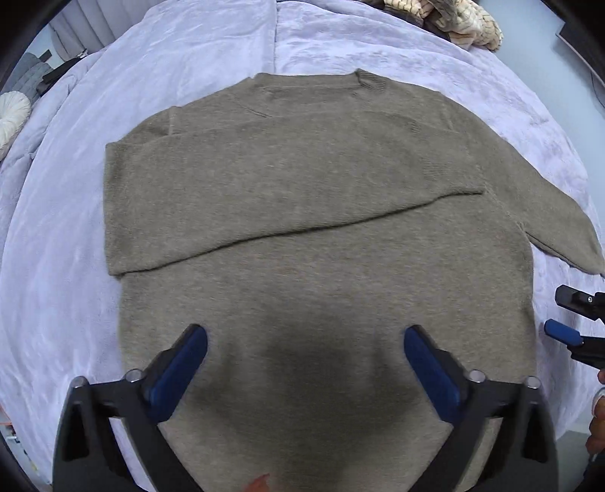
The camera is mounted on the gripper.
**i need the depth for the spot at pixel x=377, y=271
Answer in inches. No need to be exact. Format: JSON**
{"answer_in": 7}

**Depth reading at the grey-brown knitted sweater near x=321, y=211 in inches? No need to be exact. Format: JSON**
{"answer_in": 7}

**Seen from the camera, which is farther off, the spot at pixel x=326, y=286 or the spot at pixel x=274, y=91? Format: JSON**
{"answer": "spot at pixel x=274, y=91"}

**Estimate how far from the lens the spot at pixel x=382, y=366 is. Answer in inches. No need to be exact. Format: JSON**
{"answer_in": 6}

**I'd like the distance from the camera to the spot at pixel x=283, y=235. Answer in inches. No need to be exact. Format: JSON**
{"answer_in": 7}

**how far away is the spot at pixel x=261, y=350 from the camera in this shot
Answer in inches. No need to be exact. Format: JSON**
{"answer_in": 6}

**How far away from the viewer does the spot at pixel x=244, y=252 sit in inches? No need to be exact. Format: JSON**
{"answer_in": 7}

